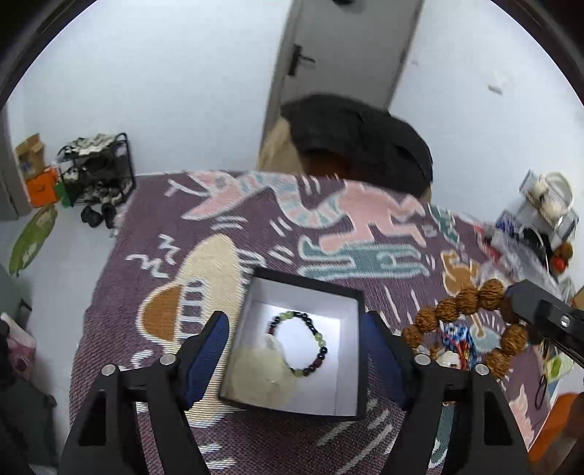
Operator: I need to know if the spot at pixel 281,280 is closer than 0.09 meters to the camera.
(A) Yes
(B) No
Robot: B
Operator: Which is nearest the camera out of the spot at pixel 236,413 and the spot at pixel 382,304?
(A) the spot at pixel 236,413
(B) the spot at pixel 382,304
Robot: A
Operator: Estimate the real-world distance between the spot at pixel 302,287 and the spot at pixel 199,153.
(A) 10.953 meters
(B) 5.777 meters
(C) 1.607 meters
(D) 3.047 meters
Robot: C
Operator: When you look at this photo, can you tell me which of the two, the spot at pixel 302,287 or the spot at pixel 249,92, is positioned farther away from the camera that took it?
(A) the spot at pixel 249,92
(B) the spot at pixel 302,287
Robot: A
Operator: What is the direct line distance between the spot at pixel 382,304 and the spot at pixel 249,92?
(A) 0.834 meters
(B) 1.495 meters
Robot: B
